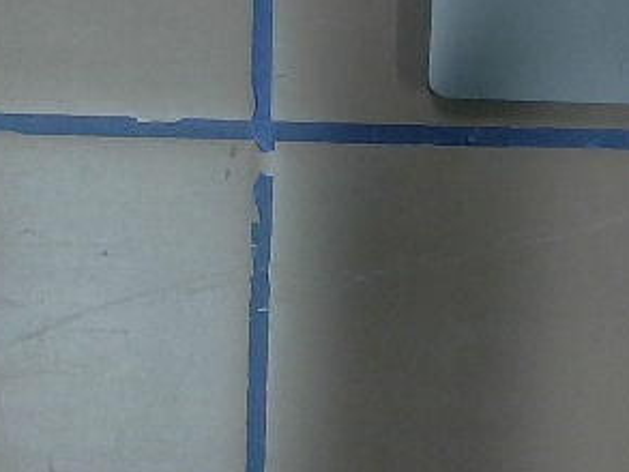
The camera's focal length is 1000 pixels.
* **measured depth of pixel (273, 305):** 51.5cm
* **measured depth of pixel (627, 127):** 50.0cm
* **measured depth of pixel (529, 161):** 50.2cm
